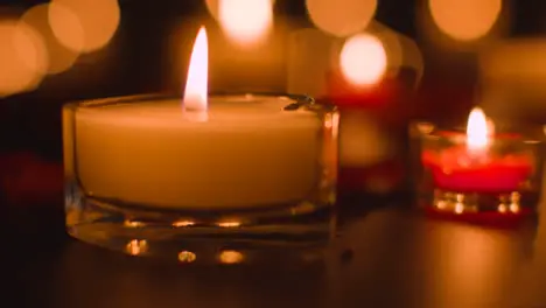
**Question:** Which of the clear glass candle holder at pixel (x=201, y=174) and the glass rim at pixel (x=175, y=96) is at the front, depth-wise? Answer in a sentence.
**Answer:** When the clear glass candle holder at pixel (x=201, y=174) and the glass rim at pixel (x=175, y=96) are compared by distance to the camera, the closer is the clear glass candle holder.

**Question:** distance from the clear glass candle holder at pixel (x=201, y=174) to the glass holder base at pixel (x=201, y=231) in centimetres? Answer in a sentence.
**Answer:** The 3D distance between the clear glass candle holder at pixel (x=201, y=174) and the glass holder base at pixel (x=201, y=231) comes to 1.3 centimetres.

**Question:** Can you estimate how far point (x=288, y=121) is from the glass rim at pixel (x=175, y=96) in centimetres? Answer in a sentence.
**Answer:** The distance from the glass rim at pixel (x=175, y=96) to point (x=288, y=121) is 5.5 centimetres.

**Question:** From this vantage point, how far off is the glass holder base at pixel (x=201, y=231) in centimetres? Answer in a sentence.
**Answer:** The distance between the lens and the glass holder base at pixel (x=201, y=231) is 32.3 centimetres.

**Question:** Less than 20 centimetres from the camera: is that where point (x=411, y=252) is? (Y/N)
**Answer:** N

**Question:** Depth to point (x=212, y=123), please. I need it in centimetres. Answer in a sentence.
**Answer:** Seen from the camera, point (x=212, y=123) lies at a depth of 32.3 centimetres.

